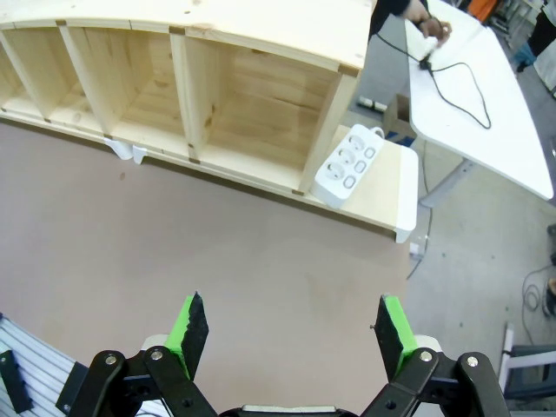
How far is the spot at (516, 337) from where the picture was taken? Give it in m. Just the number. 1.49
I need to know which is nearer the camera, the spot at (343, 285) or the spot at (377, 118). spot at (343, 285)
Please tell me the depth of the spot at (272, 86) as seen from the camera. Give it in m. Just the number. 0.57
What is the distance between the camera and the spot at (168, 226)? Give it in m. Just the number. 0.55
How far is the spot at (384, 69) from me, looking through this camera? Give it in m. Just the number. 2.36
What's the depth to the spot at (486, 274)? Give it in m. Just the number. 1.65
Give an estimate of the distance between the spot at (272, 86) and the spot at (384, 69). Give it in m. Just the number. 2.24
